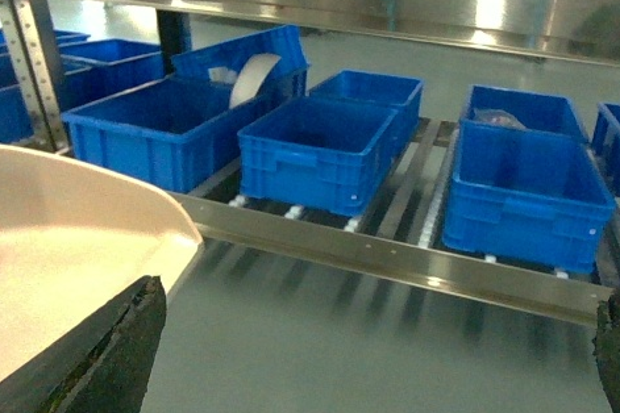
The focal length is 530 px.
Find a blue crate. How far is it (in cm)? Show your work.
Position in the image: (529, 211)
Opposite edges: (452, 181), (611, 212)
Apparent size = √((611 − 452)² + (212 − 181)²) = 162 px
Actual size ≈ 31.1 cm
Distance = focal length × actual size / apparent size = 530 × 31.1 / 162 = 101.7 cm
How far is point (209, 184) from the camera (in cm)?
135.1
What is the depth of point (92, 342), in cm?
7.9
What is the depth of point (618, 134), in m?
1.45
